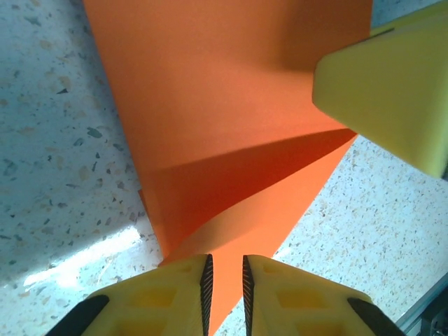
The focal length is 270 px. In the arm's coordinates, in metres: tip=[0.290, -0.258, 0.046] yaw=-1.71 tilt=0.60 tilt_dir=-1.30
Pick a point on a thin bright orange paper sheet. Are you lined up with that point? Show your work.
Thin bright orange paper sheet: pixel (231, 105)
Spot straight below the gripper: (199, 239)
Offset right in the image ≈ 0.013 m
Offset up in the image ≈ 0.054 m
Image right, in the arm's axes = (cos(yaw), sin(yaw)) = (cos(-1.71), sin(-1.71)) = (-0.139, -0.990)
Image up, in the arm's axes = (-sin(yaw), cos(yaw)) = (0.990, -0.139)
Move = offset right × image right + offset up × image up = 0.013 × (-0.139, -0.990) + 0.054 × (0.990, -0.139) = (0.052, -0.020) m
Target = tip + move = (0.290, -0.258) + (0.052, -0.020) = (0.342, -0.278) m
Distance to move = √(0.052² + (-0.020)²) = 0.056 m
Lined up (within 0.02 m)? 0.056 ≥ 0.02, so no
